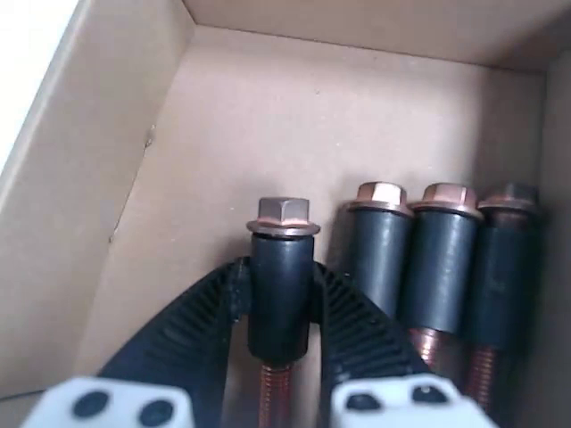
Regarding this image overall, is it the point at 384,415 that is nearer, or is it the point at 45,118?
the point at 384,415

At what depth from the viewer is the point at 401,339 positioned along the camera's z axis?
0.315ft

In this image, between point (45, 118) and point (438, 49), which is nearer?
point (45, 118)

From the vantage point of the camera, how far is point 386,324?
3.99 inches

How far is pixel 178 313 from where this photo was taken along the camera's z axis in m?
0.105

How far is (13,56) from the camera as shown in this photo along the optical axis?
0.191 metres

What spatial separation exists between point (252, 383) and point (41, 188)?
103 mm

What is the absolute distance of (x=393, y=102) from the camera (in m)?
0.178

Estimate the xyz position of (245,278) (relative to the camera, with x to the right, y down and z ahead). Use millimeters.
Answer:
(-15, 20, 127)

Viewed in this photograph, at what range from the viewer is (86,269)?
16.4 centimetres

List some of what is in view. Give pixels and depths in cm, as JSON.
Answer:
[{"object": "cardboard box", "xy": [224, 116], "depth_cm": 18.6}]

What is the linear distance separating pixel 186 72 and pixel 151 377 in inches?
5.98

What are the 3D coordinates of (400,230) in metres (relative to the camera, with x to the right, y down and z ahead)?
(0.038, 0.006, 0.143)

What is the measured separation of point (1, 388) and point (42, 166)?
7.7 cm

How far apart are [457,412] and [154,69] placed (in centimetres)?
17.1

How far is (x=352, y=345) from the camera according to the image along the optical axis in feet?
0.308

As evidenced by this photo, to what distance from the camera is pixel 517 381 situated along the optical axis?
14.1 centimetres

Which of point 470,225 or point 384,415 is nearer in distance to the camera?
point 384,415
